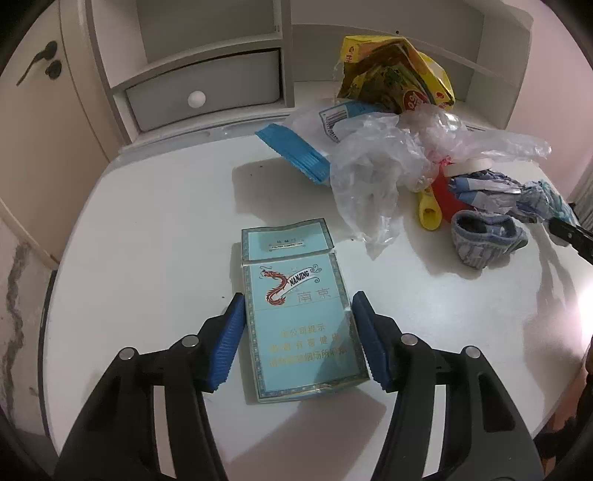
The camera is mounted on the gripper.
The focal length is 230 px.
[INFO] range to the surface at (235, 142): 0.243 meters.
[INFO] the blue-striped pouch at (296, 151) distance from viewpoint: 0.146 meters.
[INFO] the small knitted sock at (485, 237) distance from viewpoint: 0.122 meters.
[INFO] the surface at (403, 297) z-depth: 0.133 meters.
